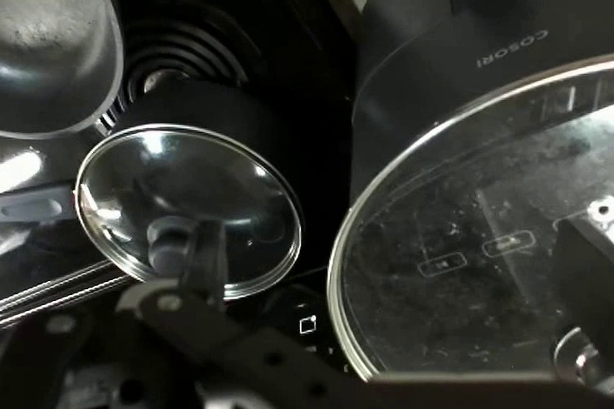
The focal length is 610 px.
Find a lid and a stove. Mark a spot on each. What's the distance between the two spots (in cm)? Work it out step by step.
Lid: pixel (170, 176), depth ≈ 46.1 cm
Stove: pixel (229, 21), depth ≈ 48.1 cm
Difference in the image plane ≈ 13.0 cm
Depth difference = 48.1 - 46.1 = 2.0 cm
Straight-line distance = √(difference in the image plane² + depth difference²) = √(13.0² + 2.0²) = 13.2 cm
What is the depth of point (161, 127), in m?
0.44
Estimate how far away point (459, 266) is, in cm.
30.3
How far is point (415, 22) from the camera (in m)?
0.37
